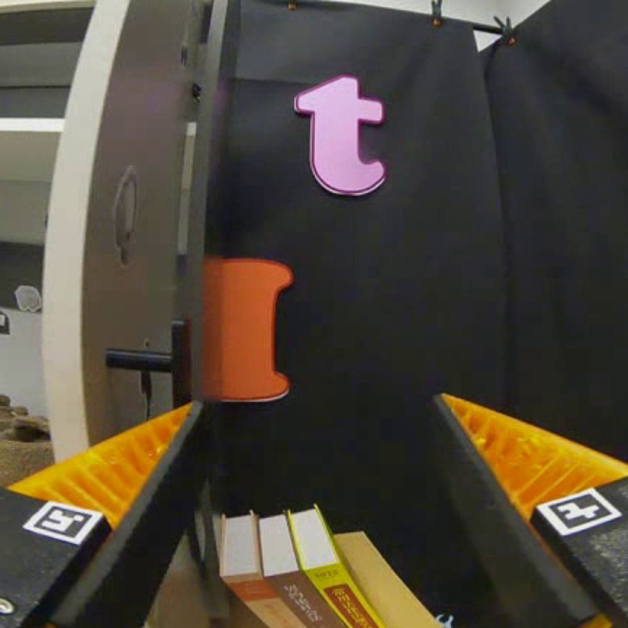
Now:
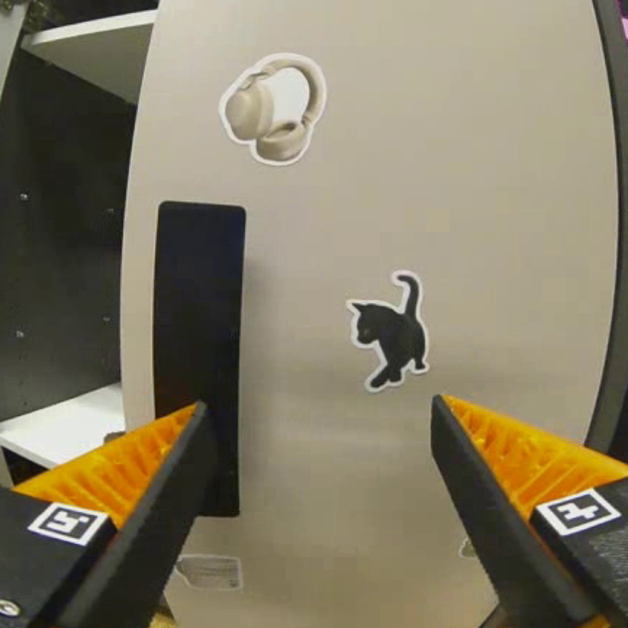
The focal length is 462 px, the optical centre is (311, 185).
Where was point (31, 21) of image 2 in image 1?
out of view
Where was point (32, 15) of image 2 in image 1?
out of view
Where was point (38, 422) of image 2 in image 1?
out of view
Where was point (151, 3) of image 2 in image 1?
out of view
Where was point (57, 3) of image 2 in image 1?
out of view
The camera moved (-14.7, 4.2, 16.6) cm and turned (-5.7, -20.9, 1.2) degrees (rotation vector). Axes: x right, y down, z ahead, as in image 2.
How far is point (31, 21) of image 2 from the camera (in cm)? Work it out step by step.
Match in image 1: out of view, so can't triangulate
Estimated depth ≈ 37.8 cm
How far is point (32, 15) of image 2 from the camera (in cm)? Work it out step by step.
Match in image 1: out of view, so can't triangulate
Estimated depth ≈ 37.9 cm
